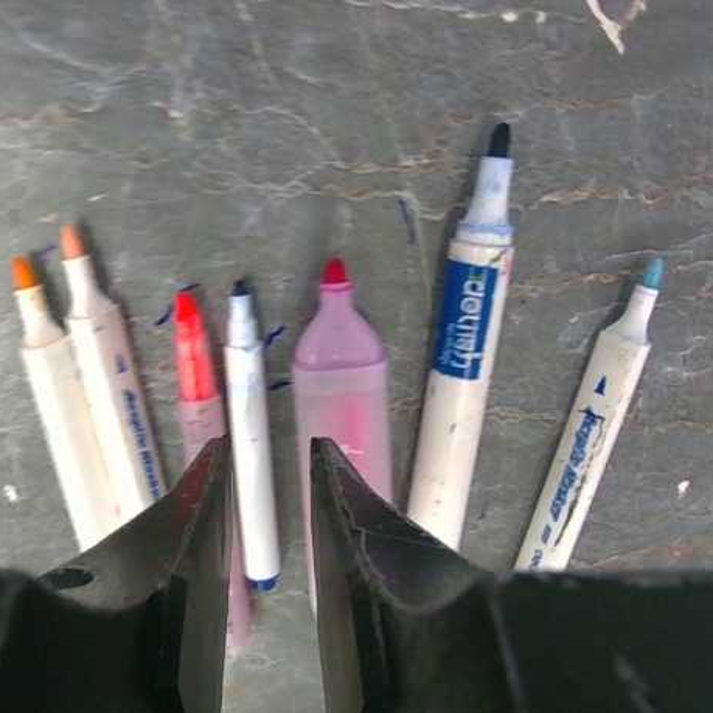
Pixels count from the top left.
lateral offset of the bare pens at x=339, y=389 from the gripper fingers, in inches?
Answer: Something like 0.6 inches to the right.
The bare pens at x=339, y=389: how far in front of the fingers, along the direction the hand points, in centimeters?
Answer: Roughly 1.7 centimeters ahead of the tips.
